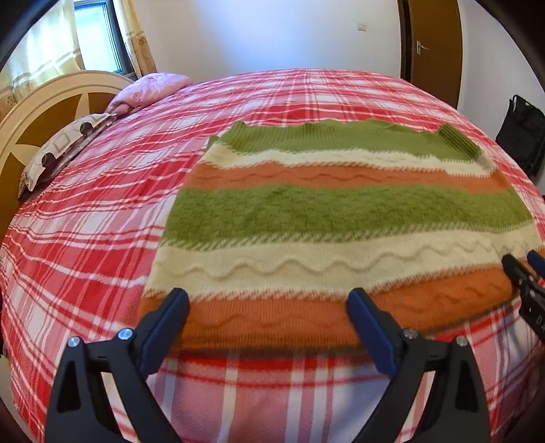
* **less depth (pixel (97, 171) vs pixel (253, 273)):** pixel (253, 273)
* **pixel (196, 253) distance from lens:** 12.8 cm
* **pixel (414, 197) distance from viewpoint:** 13.3 cm
* **est. distance pixel (253, 273) to pixel (345, 228):** 6.4 cm
* **pixel (246, 240) ↔ pixel (414, 197) distance:** 13.4 cm
* **camera depth of pixel (211, 285):** 11.4 cm
* **pixel (246, 240) distance to camera:** 13.1 cm
